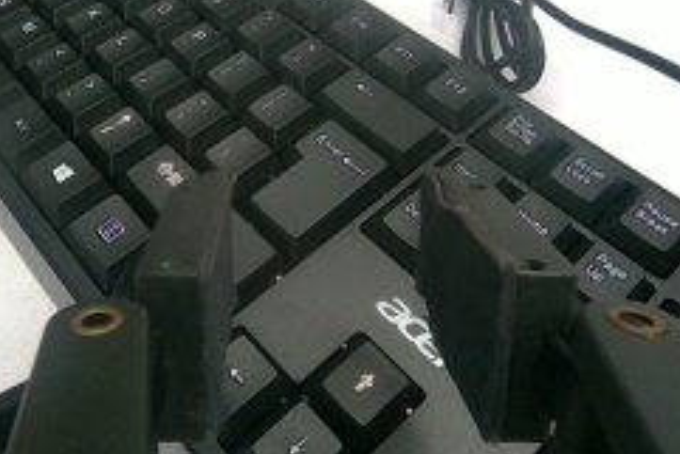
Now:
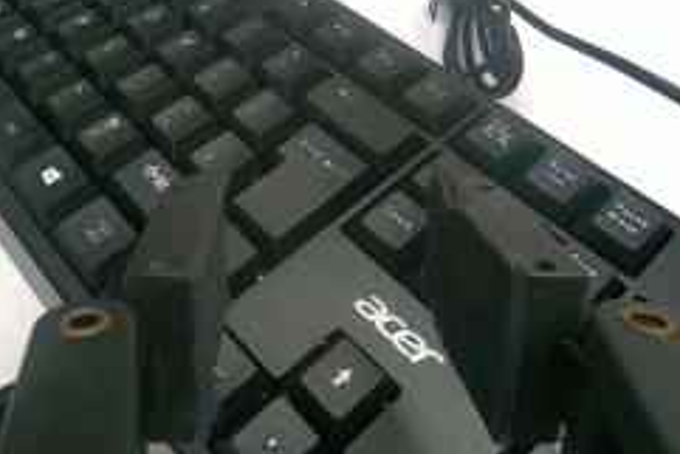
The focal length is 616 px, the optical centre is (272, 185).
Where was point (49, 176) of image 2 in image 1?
[61, 173]
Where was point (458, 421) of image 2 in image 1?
hidden
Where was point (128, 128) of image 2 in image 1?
[141, 124]
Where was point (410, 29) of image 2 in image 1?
[427, 22]
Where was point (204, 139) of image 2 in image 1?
[219, 136]
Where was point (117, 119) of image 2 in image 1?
[129, 115]
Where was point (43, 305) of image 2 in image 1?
[55, 305]
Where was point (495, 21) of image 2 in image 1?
[514, 14]
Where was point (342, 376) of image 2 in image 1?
[366, 381]
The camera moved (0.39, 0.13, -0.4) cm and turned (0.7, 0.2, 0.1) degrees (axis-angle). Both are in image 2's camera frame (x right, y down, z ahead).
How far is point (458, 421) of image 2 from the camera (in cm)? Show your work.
In image 1: hidden, so can't triangulate
Depth ≈ 12.7 cm
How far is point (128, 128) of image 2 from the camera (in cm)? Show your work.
In image 1: (141, 124)
Lens distortion: small
With the camera's turn undone = (141, 124) rotated by (-0.7, -0.2, -0.1) degrees = (139, 132)
Shift in x = 139 − 128 = 11 px
Pixels from centre = 139 − 272 = -133 px
Depth = (focal length × move right − pixels from centre × move ahead) ÷ shift = (616 × 0.39 − (-133) × (-0.4)) ÷ 11 = (240.24 − 53.2) ÷ 11 = 187.04 ÷ 11 = 17.0 cm
